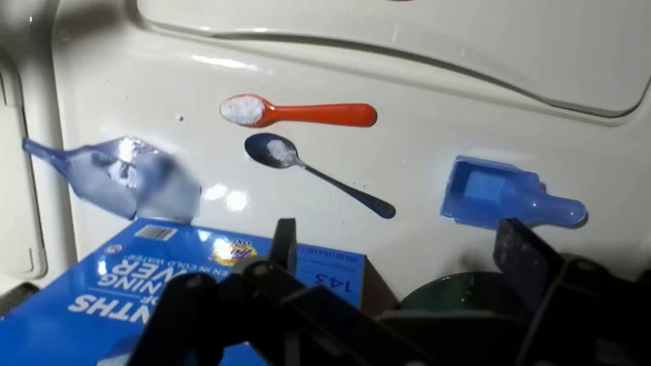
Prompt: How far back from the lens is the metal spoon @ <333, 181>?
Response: approximately 417 millimeters

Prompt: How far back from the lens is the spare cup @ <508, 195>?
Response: approximately 368 millimeters

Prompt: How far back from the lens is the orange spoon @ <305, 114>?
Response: approximately 391 millimeters

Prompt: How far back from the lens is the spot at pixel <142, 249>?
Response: approximately 386 millimeters

